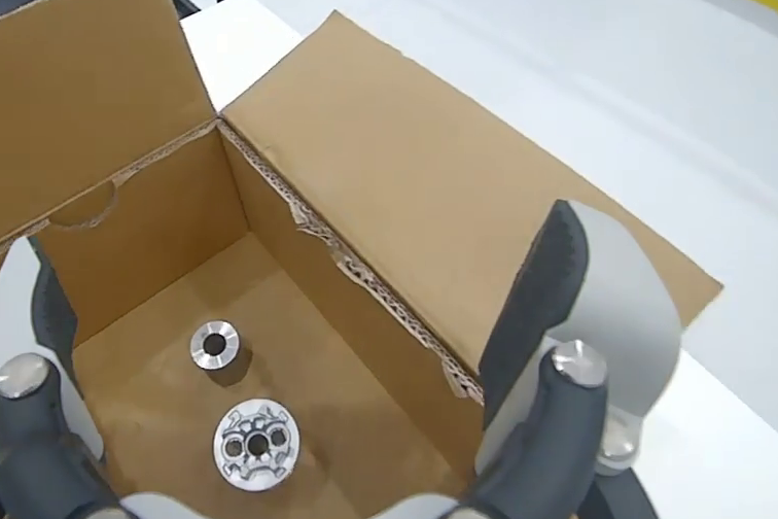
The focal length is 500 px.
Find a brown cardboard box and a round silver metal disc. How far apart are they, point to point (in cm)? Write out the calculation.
Brown cardboard box: at (72, 124), depth ~ 31.5 cm
Round silver metal disc: at (255, 445), depth ~ 33.7 cm
Difference across the image ~ 24.1 cm
Depth difference = 33.7 - 31.5 = 2.2 cm
Straight-line distance = sqrt(difference across the image**2 + depth difference**2) = sqrt(24.1**2 + 2.2**2) = 24.2 cm
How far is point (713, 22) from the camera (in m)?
1.55
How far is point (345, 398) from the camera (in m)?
0.40
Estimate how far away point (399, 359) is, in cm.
32.8
